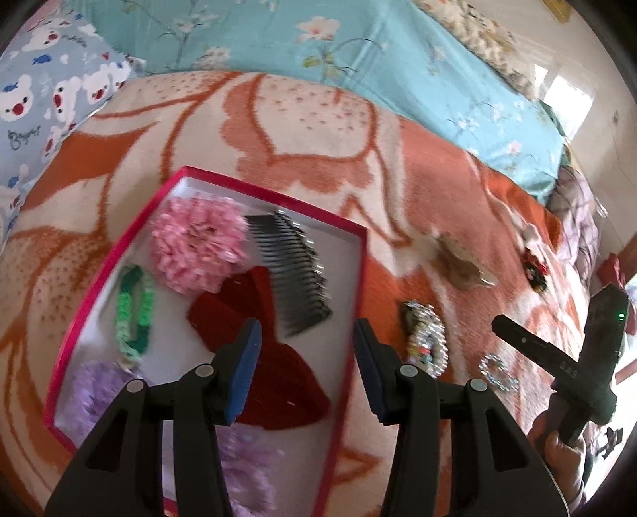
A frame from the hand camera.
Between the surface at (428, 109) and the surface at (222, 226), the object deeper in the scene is the surface at (428, 109).
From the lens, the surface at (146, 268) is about 6.9 inches away.
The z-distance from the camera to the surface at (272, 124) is 12.4 inches.
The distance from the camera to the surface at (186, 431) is 1.9 inches.
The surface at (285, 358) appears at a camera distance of 6.3 inches.
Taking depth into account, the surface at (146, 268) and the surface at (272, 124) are 10.3 inches apart.
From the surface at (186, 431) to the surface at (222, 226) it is 6.4 inches.
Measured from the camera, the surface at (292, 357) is 6.4 inches away.
